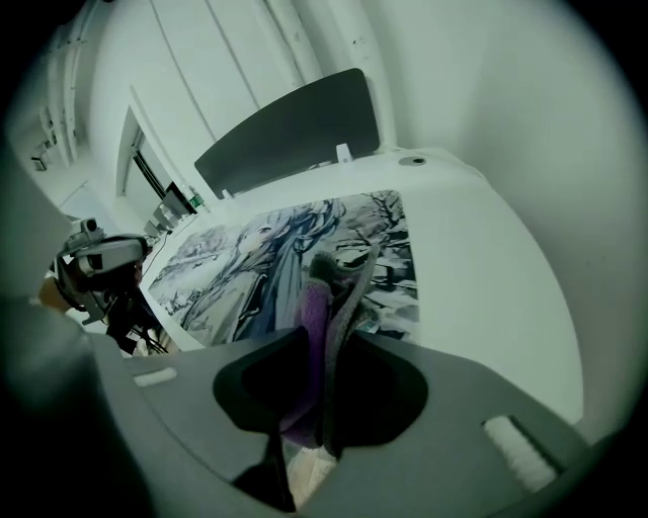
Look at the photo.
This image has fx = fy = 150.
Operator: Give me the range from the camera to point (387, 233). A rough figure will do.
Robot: around 183 mm
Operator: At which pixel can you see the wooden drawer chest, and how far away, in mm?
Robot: not found
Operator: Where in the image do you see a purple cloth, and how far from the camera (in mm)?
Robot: (315, 323), 94 mm
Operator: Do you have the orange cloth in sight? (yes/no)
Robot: no
